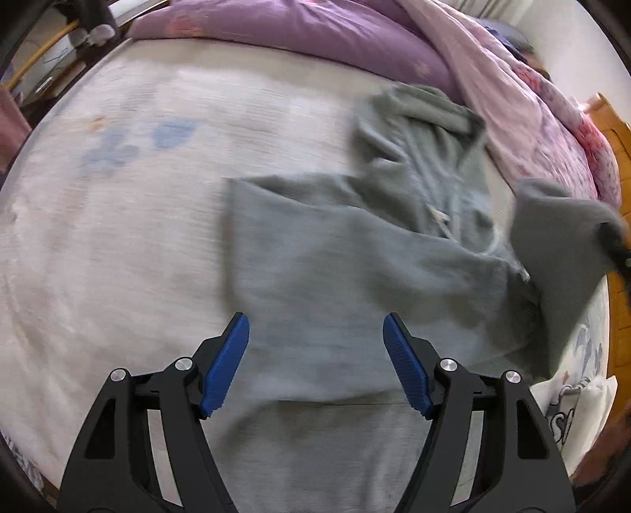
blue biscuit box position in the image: Blue biscuit box not visible
the pale floral-printed bed at (x=118, y=221) distance from viewpoint: 0.180 m
